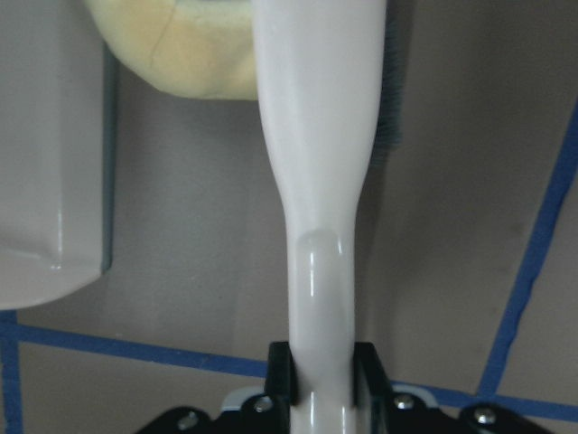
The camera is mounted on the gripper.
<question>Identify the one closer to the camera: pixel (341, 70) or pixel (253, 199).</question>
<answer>Pixel (341, 70).</answer>
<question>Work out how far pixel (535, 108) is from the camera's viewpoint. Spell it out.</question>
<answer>Seventeen centimetres.</answer>
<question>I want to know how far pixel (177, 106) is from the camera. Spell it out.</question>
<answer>Seventeen centimetres.</answer>
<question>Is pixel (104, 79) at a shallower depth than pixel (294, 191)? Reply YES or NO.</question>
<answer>NO.</answer>
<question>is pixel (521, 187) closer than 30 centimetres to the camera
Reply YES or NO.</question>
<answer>YES.</answer>
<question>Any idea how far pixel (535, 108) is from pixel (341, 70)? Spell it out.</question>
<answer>Nine centimetres.</answer>
